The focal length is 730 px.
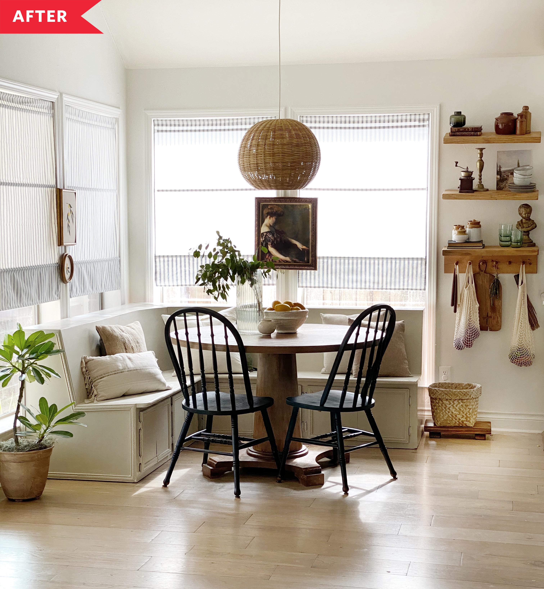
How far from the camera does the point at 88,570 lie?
110 inches

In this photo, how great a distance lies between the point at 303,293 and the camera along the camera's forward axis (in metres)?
5.34

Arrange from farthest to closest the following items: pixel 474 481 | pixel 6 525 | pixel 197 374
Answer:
pixel 197 374
pixel 474 481
pixel 6 525

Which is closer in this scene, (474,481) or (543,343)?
(474,481)

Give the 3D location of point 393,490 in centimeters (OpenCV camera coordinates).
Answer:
(62, 100, 371)

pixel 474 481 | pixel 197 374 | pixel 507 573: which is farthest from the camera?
pixel 197 374

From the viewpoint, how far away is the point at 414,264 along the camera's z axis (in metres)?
5.15

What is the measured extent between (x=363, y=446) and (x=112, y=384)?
56.0 inches

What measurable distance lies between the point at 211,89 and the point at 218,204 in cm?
84

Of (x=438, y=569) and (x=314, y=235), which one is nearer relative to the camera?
(x=438, y=569)

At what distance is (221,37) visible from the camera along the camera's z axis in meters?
5.04

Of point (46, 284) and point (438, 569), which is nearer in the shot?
point (438, 569)

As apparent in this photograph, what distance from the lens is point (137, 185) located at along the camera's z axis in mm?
5477

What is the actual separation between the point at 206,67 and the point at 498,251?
2.45 meters

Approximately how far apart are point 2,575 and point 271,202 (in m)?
3.20

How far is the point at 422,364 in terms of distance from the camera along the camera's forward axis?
5.14 meters

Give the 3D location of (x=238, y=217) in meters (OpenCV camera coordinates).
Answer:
(-0.24, -0.57, 5.36)

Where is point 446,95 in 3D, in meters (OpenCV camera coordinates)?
(1.20, -1.37, 4.98)

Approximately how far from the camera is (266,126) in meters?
3.90

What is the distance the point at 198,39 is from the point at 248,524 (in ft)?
11.1

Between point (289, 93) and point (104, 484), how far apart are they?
2962 millimetres

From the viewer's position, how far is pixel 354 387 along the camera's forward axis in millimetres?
4566

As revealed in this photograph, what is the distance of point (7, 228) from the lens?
3961mm
